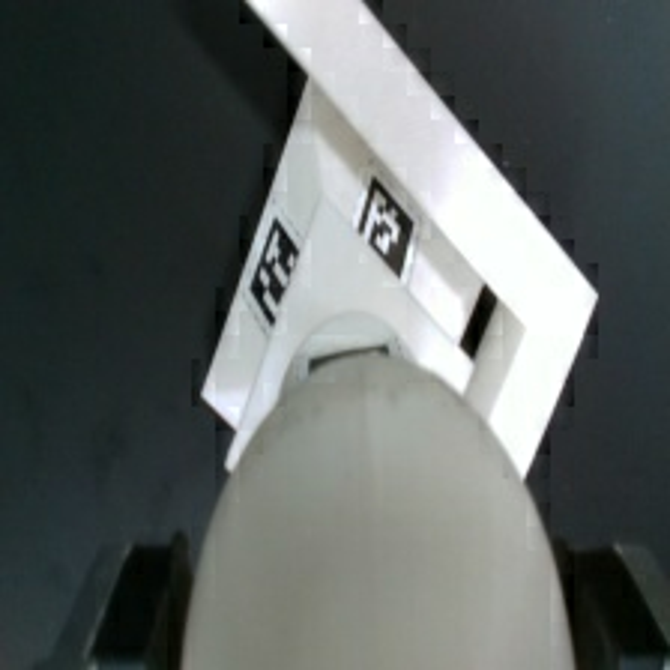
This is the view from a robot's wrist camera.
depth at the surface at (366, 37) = 6.3 inches.
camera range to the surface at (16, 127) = 7.5 inches.
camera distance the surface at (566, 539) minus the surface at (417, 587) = 6.3 inches.
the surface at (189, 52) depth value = 7.4 inches.
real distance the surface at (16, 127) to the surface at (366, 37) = 5.6 inches.
